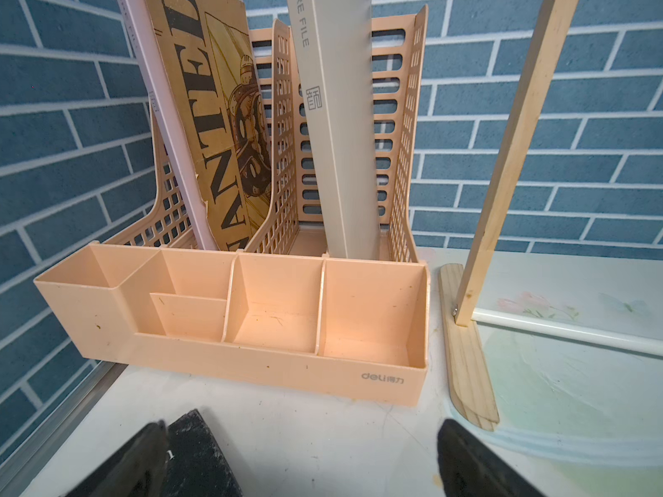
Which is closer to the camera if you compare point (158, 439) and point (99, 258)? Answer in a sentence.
Of point (158, 439) and point (99, 258), the lower depth value goes to point (158, 439).
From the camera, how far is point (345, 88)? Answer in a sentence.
The camera sees point (345, 88) at a depth of 25.6 centimeters.
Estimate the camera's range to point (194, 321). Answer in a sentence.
The depth of point (194, 321) is 24.8 centimeters.
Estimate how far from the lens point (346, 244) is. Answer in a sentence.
From the lens, point (346, 244) is about 25.5 centimeters away.
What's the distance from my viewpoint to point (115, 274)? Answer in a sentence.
The camera is separated from point (115, 274) by 26.9 centimeters.
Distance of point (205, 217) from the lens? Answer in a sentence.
As far as I can tell, point (205, 217) is 25.0 centimeters from the camera.
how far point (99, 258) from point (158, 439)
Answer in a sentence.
The real-world distance between point (99, 258) and point (158, 439) is approximately 26.5 centimeters.
